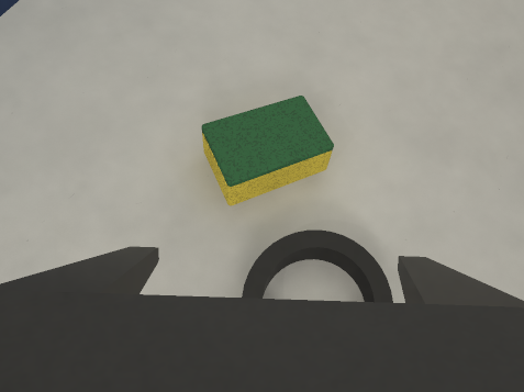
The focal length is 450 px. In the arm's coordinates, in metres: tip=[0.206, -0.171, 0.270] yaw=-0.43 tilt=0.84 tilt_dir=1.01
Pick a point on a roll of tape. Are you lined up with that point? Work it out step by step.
Roll of tape: at (320, 250)
Spot straight below the gripper: (251, 378)
Offset right in the image ≈ 0.039 m
Offset up in the image ≈ 0.083 m
Image right, in the arm's axes = (cos(yaw), sin(yaw)) = (cos(-0.43), sin(-0.43)) = (0.909, -0.417)
Image up, in the arm's axes = (-sin(yaw), cos(yaw)) = (0.417, 0.909)
Move = offset right · image right + offset up · image up = 0.039 · (0.909, -0.417) + 0.083 · (0.417, 0.909) = (0.070, 0.059) m
Goal = tip + move = (0.206, -0.171) + (0.070, 0.059) = (0.276, -0.112) m
Distance to move = √(0.070² + 0.059²) = 0.092 m
Lined up (within 0.02 m)? 0.092 ≥ 0.02, so no
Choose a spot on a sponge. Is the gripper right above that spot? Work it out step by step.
Sponge: at (266, 148)
Spot straight below the gripper: (251, 378)
Offset right in the image ≈ -0.009 m (measured parallel to the ground, though from here the point appears right of the landing spot)
Offset up in the image ≈ 0.153 m
Image right, in the arm's axes = (cos(yaw), sin(yaw)) = (cos(-0.43), sin(-0.43)) = (0.909, -0.417)
Image up, in the arm's axes = (-sin(yaw), cos(yaw)) = (0.417, 0.909)
Move = offset right · image right + offset up · image up = -0.009 · (0.909, -0.417) + 0.153 · (0.417, 0.909) = (0.056, 0.143) m
Goal = tip + move = (0.206, -0.171) + (0.056, 0.143) = (0.262, -0.028) m
Distance to move = √(0.056² + 0.143²) = 0.154 m
Lined up (within 0.02 m)? 0.154 ≥ 0.02, so no
